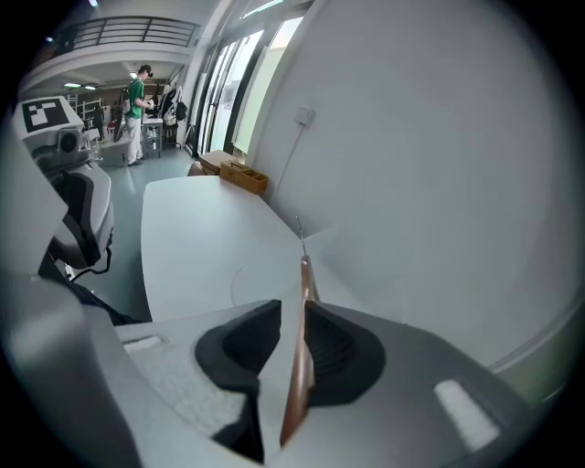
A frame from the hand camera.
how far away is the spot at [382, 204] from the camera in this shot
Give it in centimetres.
About 49.7 centimetres from the camera.

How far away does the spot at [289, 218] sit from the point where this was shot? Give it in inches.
32.6 inches.

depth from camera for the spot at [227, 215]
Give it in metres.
Close to 0.591 metres.

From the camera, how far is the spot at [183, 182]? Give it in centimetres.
Roughly 63.6 centimetres.

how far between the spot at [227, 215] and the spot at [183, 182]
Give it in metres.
Best guess: 0.390 metres.

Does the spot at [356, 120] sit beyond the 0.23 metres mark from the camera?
Yes.

